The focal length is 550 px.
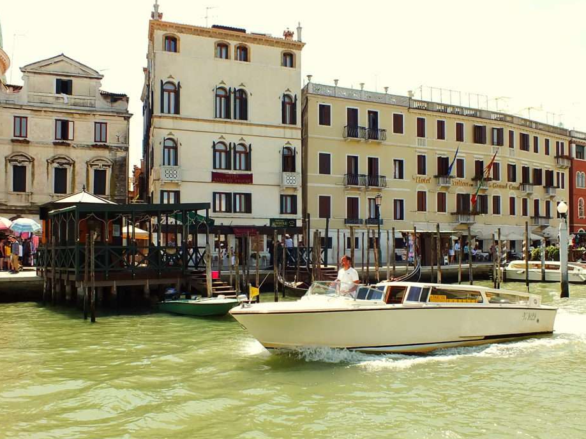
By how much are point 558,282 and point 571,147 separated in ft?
61.7

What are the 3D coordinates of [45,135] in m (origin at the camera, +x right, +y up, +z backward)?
(-13.42, 4.54, -29.97)

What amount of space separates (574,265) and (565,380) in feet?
78.0

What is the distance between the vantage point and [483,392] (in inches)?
334

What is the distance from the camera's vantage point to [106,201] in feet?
62.8

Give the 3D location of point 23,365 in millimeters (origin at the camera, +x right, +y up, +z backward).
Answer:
(-4929, -2678, -10052)

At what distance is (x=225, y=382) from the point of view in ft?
29.3

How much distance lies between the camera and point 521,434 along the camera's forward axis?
6722 millimetres

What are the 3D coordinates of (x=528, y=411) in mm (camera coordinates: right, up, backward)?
(3246, -2648, -7541)

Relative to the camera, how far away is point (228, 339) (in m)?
12.8

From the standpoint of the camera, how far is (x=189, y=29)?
29993 millimetres

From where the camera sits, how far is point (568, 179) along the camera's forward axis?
1740 inches

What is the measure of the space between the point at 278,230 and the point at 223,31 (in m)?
12.2

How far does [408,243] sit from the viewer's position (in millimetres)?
33370

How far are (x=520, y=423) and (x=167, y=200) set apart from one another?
24.3 metres

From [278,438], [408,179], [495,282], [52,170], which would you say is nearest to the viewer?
[278,438]

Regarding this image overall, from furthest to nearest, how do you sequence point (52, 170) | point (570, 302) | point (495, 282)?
point (52, 170)
point (495, 282)
point (570, 302)

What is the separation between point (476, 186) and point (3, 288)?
29.9 m

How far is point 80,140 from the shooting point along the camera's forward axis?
100ft

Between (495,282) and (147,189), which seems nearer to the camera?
(495,282)

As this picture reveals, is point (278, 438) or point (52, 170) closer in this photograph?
point (278, 438)

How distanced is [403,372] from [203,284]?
33.0 ft

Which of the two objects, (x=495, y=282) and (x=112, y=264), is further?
(x=495, y=282)
